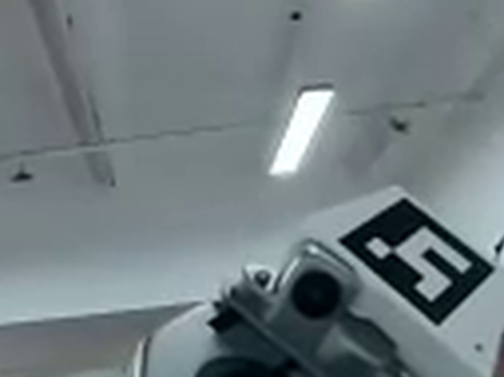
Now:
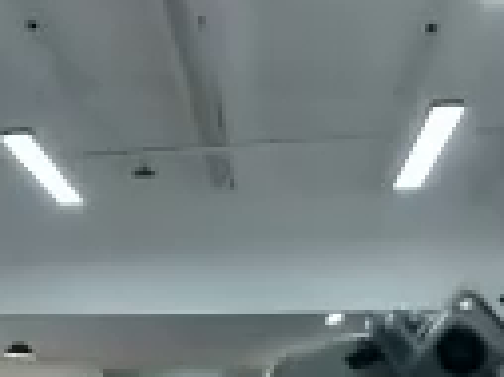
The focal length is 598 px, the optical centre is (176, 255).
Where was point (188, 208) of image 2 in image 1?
[70, 210]
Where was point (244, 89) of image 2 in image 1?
[116, 86]
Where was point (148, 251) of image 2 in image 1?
[34, 257]
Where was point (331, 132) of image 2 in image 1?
[205, 124]
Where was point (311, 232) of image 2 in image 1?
[194, 223]
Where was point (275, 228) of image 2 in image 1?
[159, 222]
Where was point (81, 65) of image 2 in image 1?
out of view
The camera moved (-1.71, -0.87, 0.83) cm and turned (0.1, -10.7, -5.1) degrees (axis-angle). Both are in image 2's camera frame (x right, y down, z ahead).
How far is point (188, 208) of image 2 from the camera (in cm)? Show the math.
Same point in image 1: (70, 210)
Lens distortion: small
Without the rotation = (70, 210) rotated by (-0.1, 10.7, 5.1) degrees = (187, 208)
Disparity in x = 187 - 188 = -1 px, too small to triangulate
Depth ≈ 576.3 cm
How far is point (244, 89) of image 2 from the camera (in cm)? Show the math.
Same point in image 1: (116, 86)
Lens distortion: small
Without the rotation = (116, 86) rotated by (-0.1, 10.7, 5.1) degrees = (243, 87)
Disparity in y = 87 - 89 = -2 px, too small to triangulate
Depth ≈ 433.1 cm
